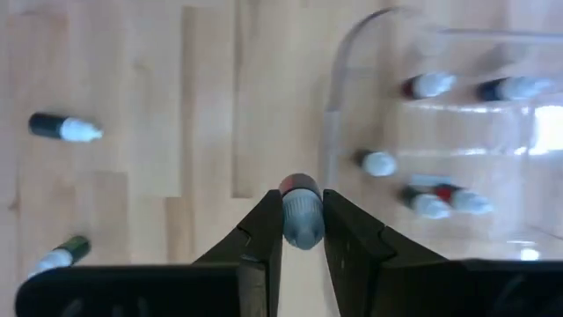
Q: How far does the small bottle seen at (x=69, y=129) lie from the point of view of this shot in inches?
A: Roughly 8.5 inches.
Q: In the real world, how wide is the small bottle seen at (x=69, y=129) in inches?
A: Roughly 0.7 inches.
